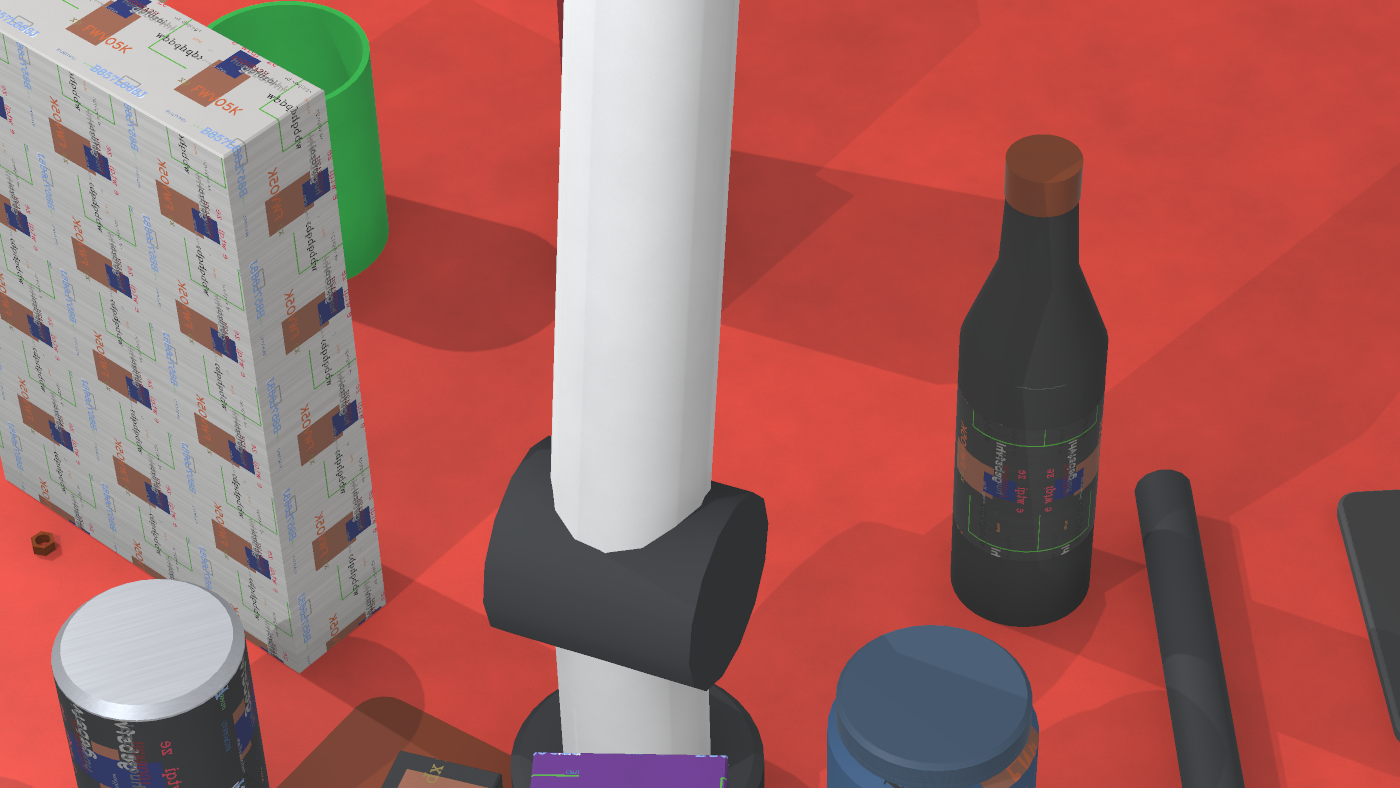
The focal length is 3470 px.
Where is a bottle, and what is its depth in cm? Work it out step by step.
Position in the image: (1030, 404)
Edge pixels: (958, 375), (1104, 385)
Size in the image = sqrt((1104 - 958)**2 + (385 - 375)**2) = 146 px
Real size ~ 5.9 cm
Distance = focal length * real size / size in the image = 3470 * 5.9 / 146 = 140.2 cm
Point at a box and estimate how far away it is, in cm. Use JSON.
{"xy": [183, 315], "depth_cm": 136.0}
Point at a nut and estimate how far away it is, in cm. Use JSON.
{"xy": [43, 539], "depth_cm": 152.4}
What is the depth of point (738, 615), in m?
1.315
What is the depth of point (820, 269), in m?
1.649
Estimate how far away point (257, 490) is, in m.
1.399
